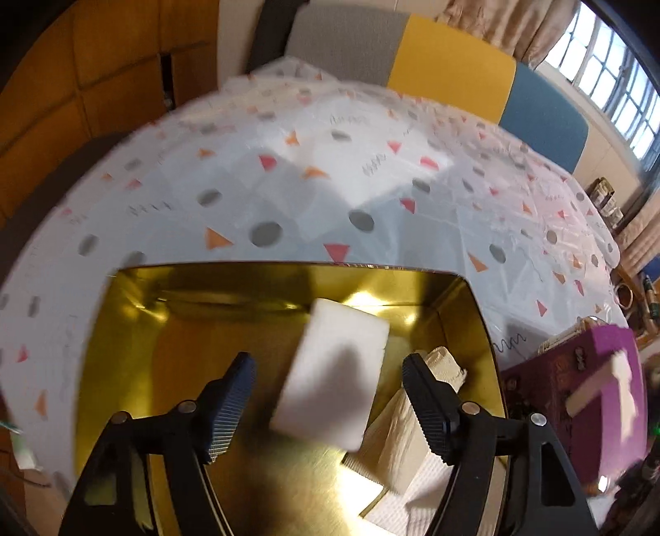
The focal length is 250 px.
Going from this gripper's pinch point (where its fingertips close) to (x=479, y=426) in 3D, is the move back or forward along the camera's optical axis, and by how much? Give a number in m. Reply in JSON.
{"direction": "back", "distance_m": 0.070}

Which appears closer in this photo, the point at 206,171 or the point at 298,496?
the point at 298,496

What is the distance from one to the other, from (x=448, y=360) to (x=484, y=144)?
0.662 meters

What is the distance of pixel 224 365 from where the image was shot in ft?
0.546

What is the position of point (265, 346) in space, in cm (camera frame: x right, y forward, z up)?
(-4.5, 17.9, -4.3)

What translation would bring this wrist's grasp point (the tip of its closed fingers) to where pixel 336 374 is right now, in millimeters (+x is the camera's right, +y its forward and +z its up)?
(6, 21, -19)

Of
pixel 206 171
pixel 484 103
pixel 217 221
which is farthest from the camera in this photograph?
pixel 484 103

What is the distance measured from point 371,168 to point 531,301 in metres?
0.285

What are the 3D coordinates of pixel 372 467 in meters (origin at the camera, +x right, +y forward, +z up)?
(0.028, 0.129, -0.114)

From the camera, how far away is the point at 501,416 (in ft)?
0.404

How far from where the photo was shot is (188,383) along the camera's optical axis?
15.4 centimetres

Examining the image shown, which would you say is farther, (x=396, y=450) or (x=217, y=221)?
(x=217, y=221)

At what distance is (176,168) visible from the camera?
270 millimetres

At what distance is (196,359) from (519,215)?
55.1cm

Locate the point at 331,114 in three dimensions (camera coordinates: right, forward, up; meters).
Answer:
(0.006, 0.352, 0.292)

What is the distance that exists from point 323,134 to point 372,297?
269 millimetres

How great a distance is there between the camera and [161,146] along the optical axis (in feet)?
1.042

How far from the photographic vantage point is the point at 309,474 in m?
0.134

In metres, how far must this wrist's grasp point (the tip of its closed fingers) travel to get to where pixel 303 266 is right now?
0.061

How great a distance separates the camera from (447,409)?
72mm

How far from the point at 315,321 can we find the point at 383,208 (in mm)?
175

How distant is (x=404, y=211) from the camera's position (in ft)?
0.947

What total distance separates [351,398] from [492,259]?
0.262 m

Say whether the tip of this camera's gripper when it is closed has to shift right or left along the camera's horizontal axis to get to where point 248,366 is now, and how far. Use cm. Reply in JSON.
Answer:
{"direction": "left", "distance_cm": 3.3}

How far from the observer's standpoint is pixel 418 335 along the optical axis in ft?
0.657

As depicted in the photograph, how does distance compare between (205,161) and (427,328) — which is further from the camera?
(205,161)

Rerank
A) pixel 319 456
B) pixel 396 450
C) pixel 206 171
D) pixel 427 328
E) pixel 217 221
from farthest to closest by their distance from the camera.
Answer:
1. pixel 206 171
2. pixel 217 221
3. pixel 427 328
4. pixel 319 456
5. pixel 396 450
